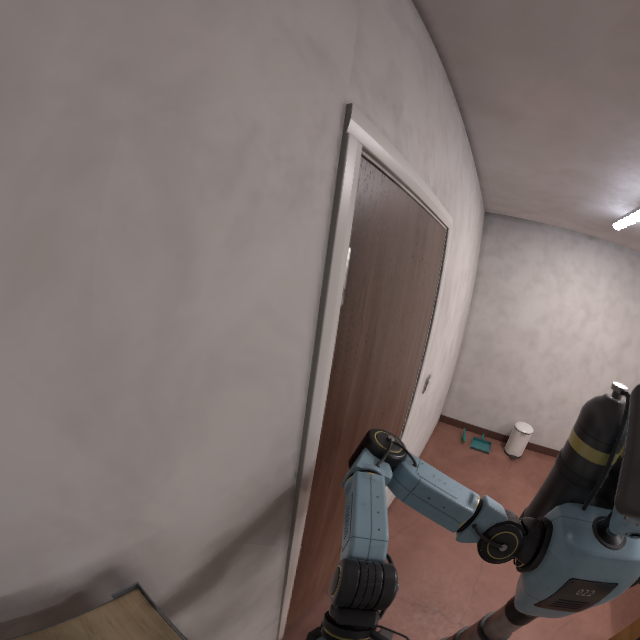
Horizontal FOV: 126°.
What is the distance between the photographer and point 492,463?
97.46 inches

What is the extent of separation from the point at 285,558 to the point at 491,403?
322.7cm

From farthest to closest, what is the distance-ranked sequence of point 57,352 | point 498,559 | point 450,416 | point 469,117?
point 450,416
point 469,117
point 498,559
point 57,352

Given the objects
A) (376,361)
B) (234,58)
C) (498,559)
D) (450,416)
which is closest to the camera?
(234,58)

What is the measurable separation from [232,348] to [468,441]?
348.2cm

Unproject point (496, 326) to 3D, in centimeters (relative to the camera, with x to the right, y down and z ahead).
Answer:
(198.2, 7.3, 284.8)

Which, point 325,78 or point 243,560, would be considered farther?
point 243,560

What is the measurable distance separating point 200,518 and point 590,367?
3.713 meters

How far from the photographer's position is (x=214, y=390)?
11.01 inches

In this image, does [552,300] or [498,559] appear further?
[552,300]

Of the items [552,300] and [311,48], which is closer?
[311,48]

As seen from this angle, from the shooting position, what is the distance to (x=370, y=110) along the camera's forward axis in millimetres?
390

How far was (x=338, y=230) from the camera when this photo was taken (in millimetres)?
381

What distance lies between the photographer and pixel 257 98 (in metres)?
0.223

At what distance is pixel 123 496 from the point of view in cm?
19.8

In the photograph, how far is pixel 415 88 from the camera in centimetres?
52.4

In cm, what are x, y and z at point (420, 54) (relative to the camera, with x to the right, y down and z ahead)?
(27.0, -71.4, 51.5)

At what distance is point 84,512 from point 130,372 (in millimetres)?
152

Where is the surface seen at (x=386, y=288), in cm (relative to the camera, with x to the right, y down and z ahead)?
(14.6, -6.9, 62.4)

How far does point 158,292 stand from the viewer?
0.676 ft

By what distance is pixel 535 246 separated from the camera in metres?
2.475

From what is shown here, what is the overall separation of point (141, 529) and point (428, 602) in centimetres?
192.4

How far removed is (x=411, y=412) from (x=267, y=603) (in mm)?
989
